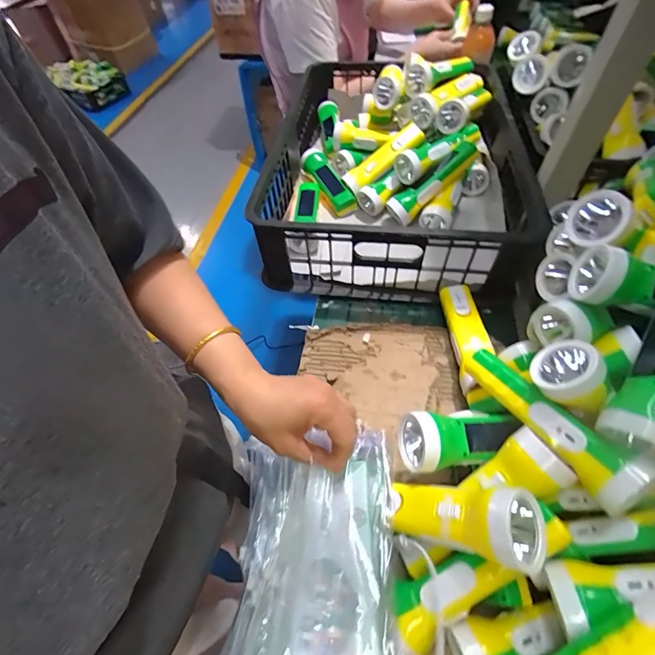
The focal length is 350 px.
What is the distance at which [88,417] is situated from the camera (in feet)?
0.572

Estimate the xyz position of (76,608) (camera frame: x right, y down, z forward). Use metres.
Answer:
(-0.129, 0.144, 0.181)

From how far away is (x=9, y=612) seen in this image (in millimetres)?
156

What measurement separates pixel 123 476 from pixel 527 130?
719mm

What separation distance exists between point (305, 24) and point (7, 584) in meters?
1.033

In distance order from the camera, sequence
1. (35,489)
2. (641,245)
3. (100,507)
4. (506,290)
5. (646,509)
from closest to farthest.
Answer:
(35,489) → (100,507) → (646,509) → (641,245) → (506,290)

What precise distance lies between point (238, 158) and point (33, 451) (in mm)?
2223

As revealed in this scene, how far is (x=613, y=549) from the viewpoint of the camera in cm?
27.8

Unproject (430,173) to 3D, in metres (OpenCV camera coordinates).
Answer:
(0.171, -0.257, 0.589)

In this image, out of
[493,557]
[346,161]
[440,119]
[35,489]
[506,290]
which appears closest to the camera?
[35,489]

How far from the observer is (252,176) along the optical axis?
2026 millimetres

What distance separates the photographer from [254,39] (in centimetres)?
140.4

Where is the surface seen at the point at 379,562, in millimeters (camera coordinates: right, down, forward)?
(45, 202, 305)

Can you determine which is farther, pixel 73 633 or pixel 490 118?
pixel 490 118

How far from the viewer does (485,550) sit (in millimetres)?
260

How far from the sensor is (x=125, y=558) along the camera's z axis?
0.198 meters

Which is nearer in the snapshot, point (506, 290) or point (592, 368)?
point (592, 368)

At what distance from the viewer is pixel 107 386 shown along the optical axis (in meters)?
0.183

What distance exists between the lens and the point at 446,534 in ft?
0.924

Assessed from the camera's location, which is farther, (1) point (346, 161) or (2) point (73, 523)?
(1) point (346, 161)

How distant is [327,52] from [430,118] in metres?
0.378

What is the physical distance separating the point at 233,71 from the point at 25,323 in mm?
2309

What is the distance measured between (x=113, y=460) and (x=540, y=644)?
13.41 inches
